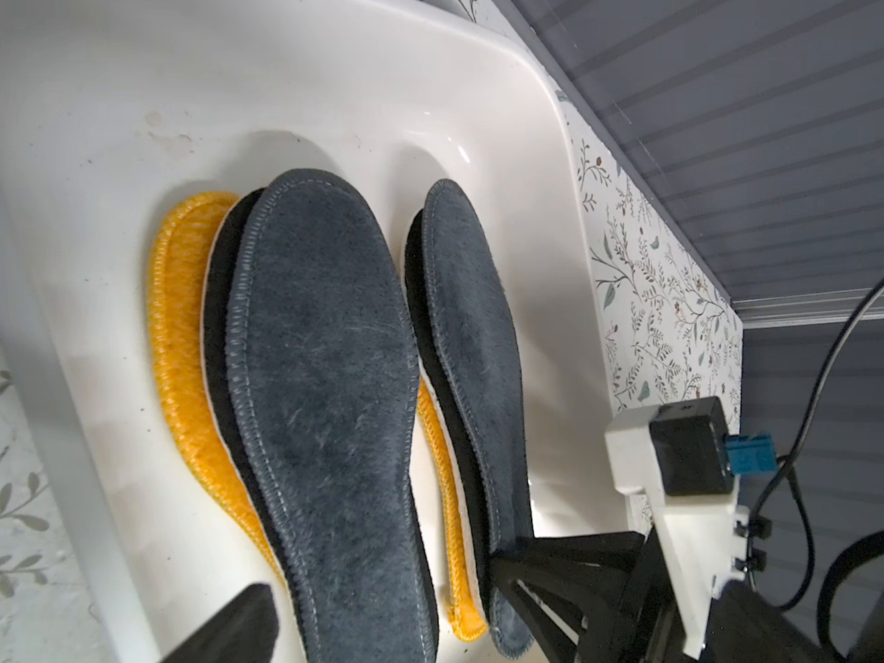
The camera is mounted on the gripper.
If the gripper were to line up with the orange-yellow insole at (185, 237), would it shift left or right?
[A] right
[B] left
B
Homework: in the wrist camera image, how far above or below the gripper axis is the orange-yellow insole at (185, 237)?
[A] 1.9 in down
[B] 1.9 in up
B
Find the distance between the orange-yellow insole at (185, 237) and the camera.
[A] 6.7 in
[B] 3.6 in
A
